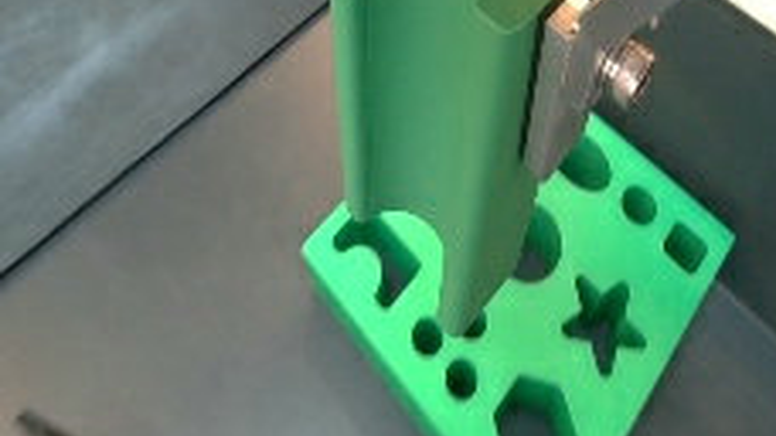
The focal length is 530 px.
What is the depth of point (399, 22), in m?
0.146
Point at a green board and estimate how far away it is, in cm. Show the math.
Pixel: (532, 410)
Edges: (413, 412), (695, 204)
Size in the image = sqrt((695 - 413)^2 + (412 - 204)^2) = 350 px
True size ≈ 24.4 cm
Distance = focal length * true size / size in the image = 530 * 24.4 / 350 = 36.9 cm
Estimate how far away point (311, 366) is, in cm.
41.1
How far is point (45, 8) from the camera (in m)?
0.456
